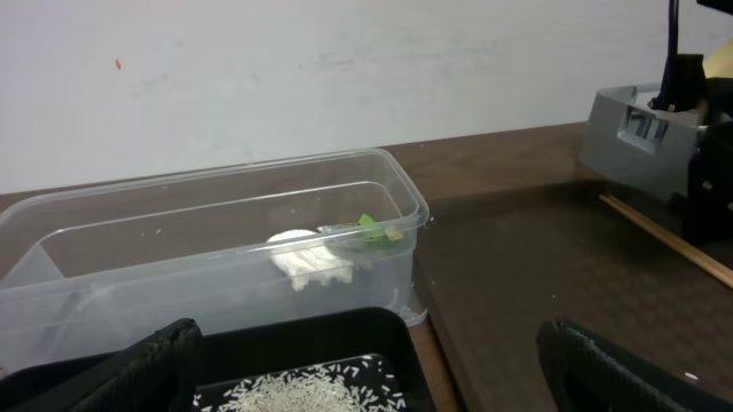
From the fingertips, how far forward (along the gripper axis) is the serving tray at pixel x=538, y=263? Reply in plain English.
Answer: 0.226 m along the approach axis.
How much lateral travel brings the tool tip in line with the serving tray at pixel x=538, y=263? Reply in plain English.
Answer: 0.163 m to the right, more or less.
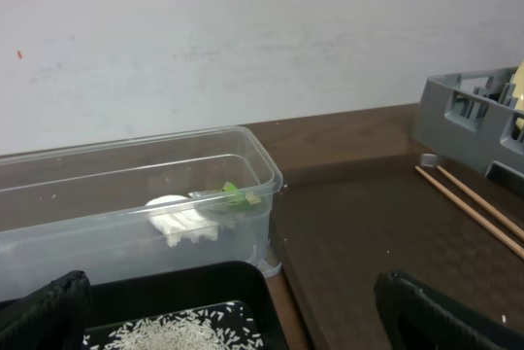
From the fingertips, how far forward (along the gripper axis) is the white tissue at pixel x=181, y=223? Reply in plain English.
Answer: 0.144 m along the approach axis.
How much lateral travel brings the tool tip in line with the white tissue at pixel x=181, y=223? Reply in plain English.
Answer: 0.041 m to the left, more or less.
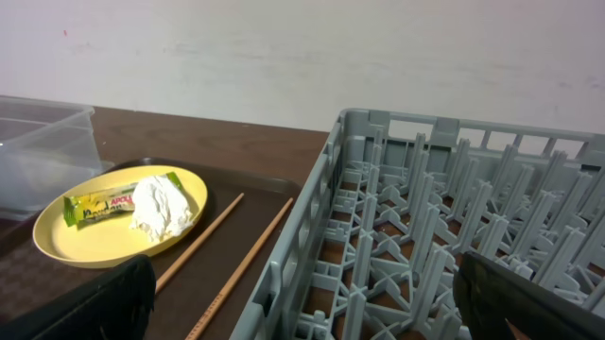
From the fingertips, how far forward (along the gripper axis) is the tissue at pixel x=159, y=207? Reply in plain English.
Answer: 0.229 m along the approach axis.
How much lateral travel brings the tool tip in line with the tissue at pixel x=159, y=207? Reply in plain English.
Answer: 0.163 m to the left, more or less.
